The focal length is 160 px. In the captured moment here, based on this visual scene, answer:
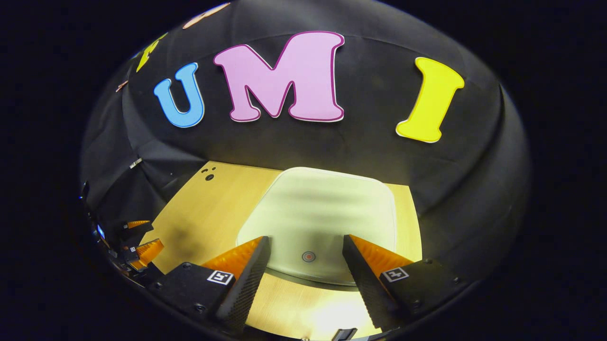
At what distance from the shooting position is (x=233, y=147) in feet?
1.954

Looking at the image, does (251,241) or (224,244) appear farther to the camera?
(224,244)

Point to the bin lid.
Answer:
(322, 208)

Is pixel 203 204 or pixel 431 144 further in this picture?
pixel 203 204

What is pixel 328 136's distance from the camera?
441 millimetres

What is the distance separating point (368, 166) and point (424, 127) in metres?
0.262

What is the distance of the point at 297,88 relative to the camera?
32.4 cm

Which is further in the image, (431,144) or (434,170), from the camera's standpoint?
(434,170)

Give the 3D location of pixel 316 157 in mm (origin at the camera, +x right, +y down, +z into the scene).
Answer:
(44, -73, 544)

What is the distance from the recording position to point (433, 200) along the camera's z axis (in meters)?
0.511

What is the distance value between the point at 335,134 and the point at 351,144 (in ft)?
0.205

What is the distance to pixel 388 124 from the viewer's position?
1.144ft

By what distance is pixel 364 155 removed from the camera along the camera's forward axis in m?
0.472

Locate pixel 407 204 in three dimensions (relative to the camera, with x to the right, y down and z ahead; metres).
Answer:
(0.403, 0.127, 0.492)

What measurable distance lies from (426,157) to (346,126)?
11.84 inches

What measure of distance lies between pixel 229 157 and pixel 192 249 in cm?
50.6

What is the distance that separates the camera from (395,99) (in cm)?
28.2

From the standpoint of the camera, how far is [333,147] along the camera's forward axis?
0.477 metres
